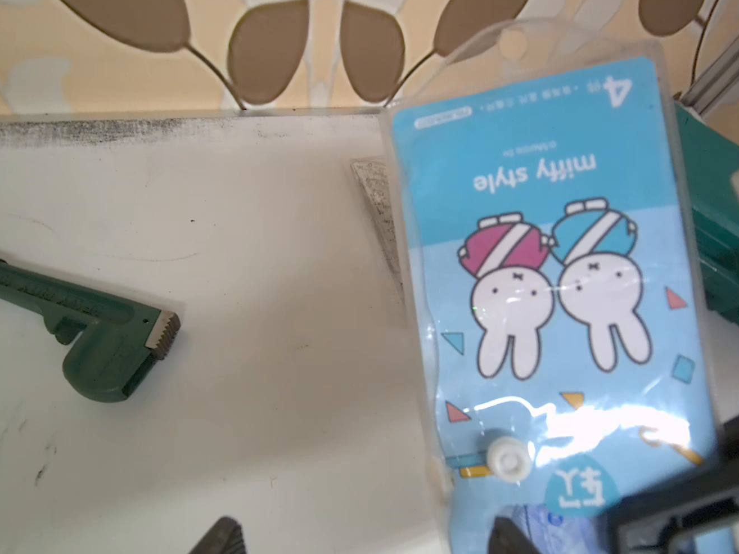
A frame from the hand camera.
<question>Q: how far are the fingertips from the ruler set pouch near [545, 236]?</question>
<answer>around 9.4cm</answer>
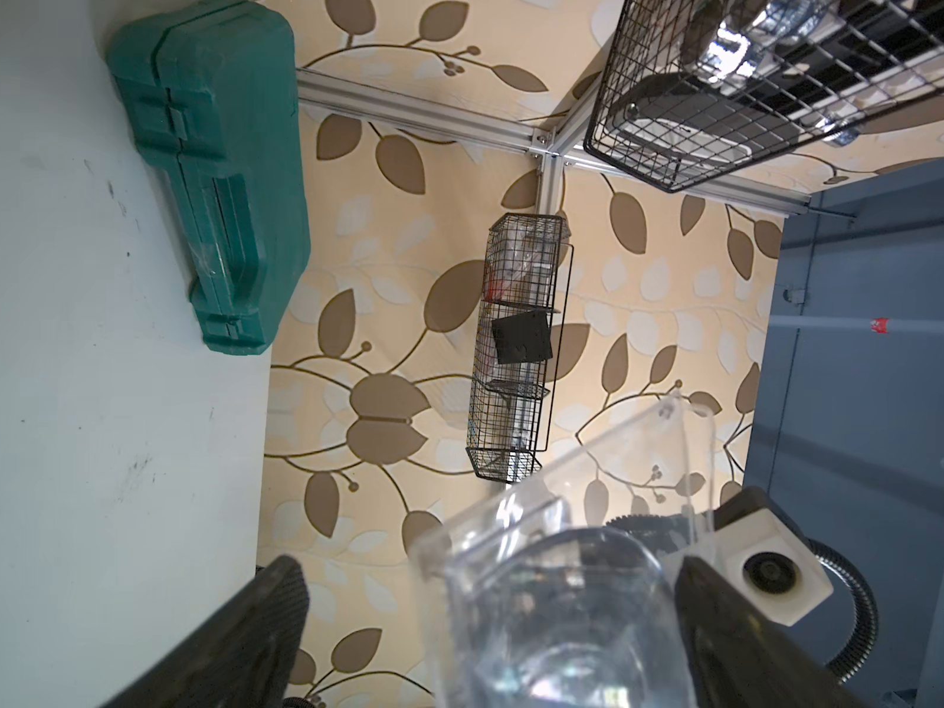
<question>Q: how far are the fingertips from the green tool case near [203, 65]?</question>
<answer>around 31.4cm</answer>
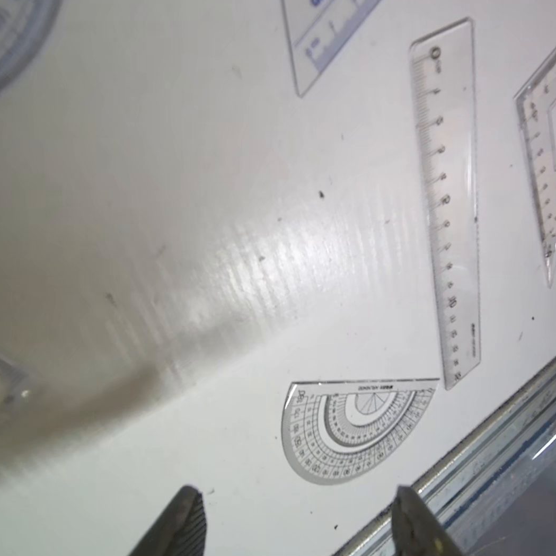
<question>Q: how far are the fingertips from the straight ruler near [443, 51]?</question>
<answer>around 14.4cm</answer>
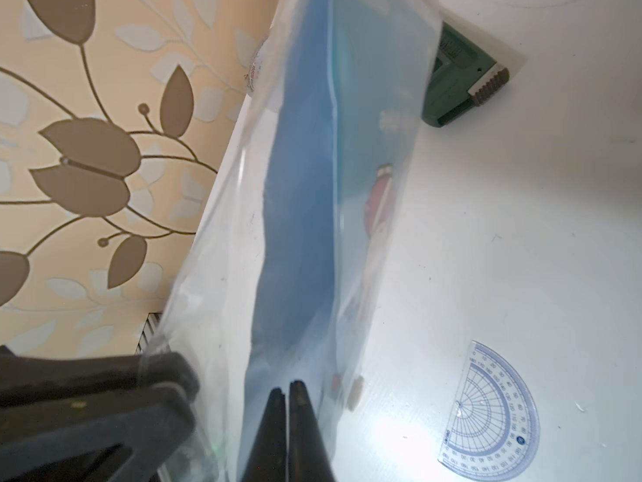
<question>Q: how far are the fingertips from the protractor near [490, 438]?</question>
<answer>around 19.6cm</answer>
